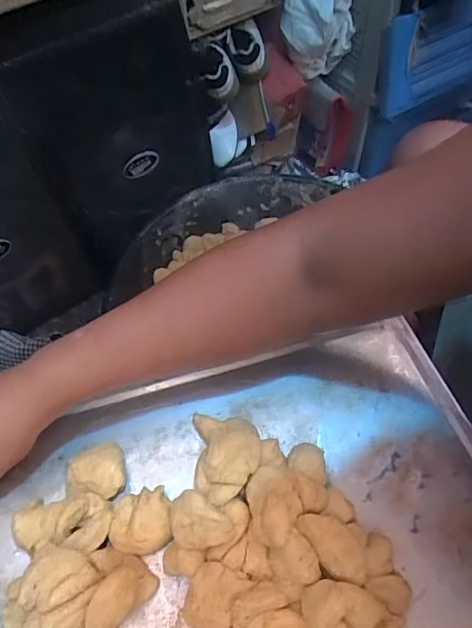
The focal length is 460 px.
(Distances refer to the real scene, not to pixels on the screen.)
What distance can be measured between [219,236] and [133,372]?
0.622 m

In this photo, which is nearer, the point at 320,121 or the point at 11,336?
the point at 11,336

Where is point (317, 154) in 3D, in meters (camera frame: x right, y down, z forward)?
(0.193, -0.376, 1.073)

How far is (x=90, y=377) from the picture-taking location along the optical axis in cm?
32.5

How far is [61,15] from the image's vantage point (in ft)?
1.864

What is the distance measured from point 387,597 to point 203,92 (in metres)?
0.790

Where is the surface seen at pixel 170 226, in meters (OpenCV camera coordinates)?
(-0.127, -0.169, 0.879)

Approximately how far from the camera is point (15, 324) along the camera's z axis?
84.2 cm

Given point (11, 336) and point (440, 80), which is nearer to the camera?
point (11, 336)

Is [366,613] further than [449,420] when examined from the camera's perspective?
No

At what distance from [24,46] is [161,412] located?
20.50 inches

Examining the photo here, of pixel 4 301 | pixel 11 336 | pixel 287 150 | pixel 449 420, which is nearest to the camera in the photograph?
pixel 449 420

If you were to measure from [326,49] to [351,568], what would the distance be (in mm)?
872

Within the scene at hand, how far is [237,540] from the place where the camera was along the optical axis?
12.36 inches

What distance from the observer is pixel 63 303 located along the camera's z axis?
2.923 feet

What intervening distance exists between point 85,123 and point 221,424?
565 millimetres

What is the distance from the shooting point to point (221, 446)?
34.1 cm

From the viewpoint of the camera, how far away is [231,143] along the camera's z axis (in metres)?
0.939

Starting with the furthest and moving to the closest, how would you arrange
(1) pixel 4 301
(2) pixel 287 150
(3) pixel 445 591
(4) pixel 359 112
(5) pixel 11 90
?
(2) pixel 287 150 → (4) pixel 359 112 → (1) pixel 4 301 → (5) pixel 11 90 → (3) pixel 445 591

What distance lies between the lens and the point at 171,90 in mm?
770

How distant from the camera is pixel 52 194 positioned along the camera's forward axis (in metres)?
0.760

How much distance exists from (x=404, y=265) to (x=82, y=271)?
0.710m

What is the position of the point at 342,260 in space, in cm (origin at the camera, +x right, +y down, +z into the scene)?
(7.1, -3.5, 30.3)
